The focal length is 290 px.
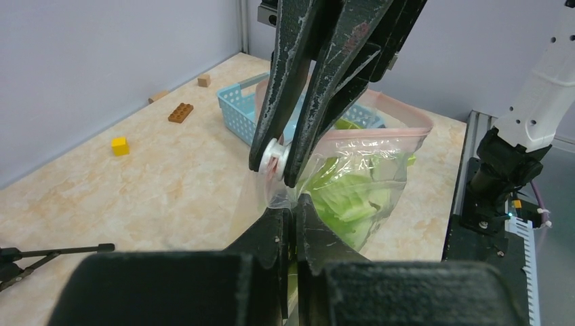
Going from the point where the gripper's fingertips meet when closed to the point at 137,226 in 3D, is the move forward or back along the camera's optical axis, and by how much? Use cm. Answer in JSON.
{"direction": "forward", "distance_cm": 32.2}

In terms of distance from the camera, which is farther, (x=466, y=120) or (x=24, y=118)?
(x=466, y=120)

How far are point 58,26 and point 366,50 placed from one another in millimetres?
622

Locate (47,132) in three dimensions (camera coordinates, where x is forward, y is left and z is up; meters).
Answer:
(0.571, 0.482, 0.061)

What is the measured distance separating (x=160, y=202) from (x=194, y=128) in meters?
0.21

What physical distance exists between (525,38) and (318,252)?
808mm

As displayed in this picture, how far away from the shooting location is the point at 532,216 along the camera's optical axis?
20.86 inches

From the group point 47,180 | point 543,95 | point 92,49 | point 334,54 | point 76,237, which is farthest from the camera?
point 92,49

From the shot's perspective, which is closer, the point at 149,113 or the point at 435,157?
the point at 435,157

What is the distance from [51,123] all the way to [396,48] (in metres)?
0.68

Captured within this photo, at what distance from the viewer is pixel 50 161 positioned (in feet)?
1.90

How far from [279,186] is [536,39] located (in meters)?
0.79

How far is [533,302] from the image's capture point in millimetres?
414

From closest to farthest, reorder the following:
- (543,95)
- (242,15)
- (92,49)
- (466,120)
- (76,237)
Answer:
(543,95) < (76,237) < (92,49) < (466,120) < (242,15)

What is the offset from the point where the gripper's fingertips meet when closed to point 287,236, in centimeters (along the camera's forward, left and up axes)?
(-5.1, 0.1, -0.5)

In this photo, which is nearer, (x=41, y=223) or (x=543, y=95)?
(x=543, y=95)

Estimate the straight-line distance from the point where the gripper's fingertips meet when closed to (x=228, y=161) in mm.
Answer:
461

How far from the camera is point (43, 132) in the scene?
563 mm

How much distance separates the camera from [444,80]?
76.7cm

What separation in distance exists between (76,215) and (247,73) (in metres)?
0.56

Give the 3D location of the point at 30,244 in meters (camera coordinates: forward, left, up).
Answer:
(0.437, 0.394, -0.123)

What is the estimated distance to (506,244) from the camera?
477 mm

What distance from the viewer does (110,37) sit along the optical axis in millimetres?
607

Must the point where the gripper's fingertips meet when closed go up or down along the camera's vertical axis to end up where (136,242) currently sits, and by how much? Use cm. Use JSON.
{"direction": "down", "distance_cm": 10.3}

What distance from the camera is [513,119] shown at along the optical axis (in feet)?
1.41

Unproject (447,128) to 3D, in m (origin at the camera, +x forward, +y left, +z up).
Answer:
(0.719, -0.384, 0.085)

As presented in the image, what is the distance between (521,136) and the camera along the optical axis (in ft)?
1.40
